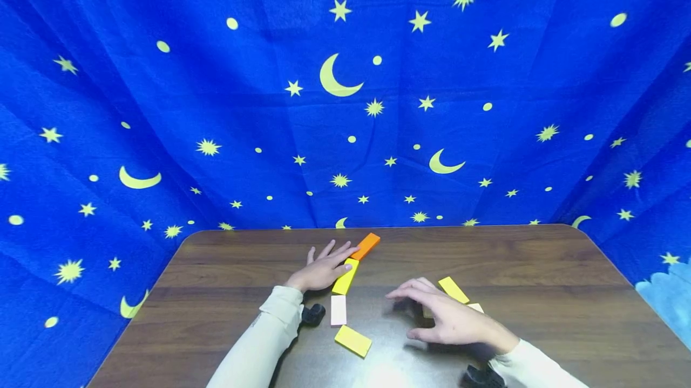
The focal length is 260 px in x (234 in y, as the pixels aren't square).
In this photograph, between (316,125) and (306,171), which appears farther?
(306,171)

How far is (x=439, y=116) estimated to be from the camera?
1.467ft

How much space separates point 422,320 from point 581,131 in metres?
0.491

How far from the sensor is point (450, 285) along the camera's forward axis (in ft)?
1.688

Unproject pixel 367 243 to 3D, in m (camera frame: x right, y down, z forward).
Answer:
(0.047, 0.132, 0.606)

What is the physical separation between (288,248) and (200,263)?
20.9 centimetres

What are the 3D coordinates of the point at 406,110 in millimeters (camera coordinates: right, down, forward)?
(103, -164, 447)

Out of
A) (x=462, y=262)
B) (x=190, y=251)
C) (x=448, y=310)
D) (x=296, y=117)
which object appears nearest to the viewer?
(x=448, y=310)

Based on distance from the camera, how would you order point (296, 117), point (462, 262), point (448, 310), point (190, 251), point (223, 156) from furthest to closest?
point (190, 251), point (462, 262), point (223, 156), point (296, 117), point (448, 310)

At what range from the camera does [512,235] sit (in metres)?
0.618

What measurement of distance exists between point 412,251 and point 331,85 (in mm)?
437

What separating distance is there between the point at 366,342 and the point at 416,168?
379mm

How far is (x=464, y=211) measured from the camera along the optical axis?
2.008 feet

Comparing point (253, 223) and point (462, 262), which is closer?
point (462, 262)

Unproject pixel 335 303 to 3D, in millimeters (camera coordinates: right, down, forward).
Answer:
(-23, 239, 499)

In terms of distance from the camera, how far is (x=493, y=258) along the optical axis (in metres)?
0.577

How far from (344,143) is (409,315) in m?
0.391

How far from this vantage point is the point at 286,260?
0.599 metres

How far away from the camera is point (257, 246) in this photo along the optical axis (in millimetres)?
641

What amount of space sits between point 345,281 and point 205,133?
420 mm

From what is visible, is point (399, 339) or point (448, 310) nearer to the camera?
point (448, 310)

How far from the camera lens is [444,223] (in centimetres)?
65.0

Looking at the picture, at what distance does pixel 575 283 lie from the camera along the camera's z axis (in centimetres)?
52.2
